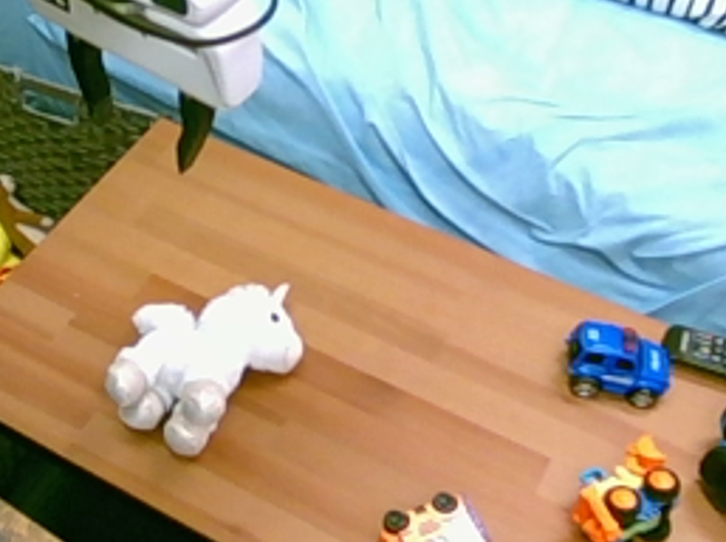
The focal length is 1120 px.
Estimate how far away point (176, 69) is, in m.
0.786
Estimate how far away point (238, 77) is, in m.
0.758
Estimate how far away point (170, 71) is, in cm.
79.2
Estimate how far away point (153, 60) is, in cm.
79.6
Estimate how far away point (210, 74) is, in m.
0.765
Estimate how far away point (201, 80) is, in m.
0.776
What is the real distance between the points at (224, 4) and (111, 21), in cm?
11.1
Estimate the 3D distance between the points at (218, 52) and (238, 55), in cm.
1.9
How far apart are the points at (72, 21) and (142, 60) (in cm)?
6.7
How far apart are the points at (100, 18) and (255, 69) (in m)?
0.122
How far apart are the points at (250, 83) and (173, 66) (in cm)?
5.6
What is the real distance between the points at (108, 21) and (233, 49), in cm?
10.9
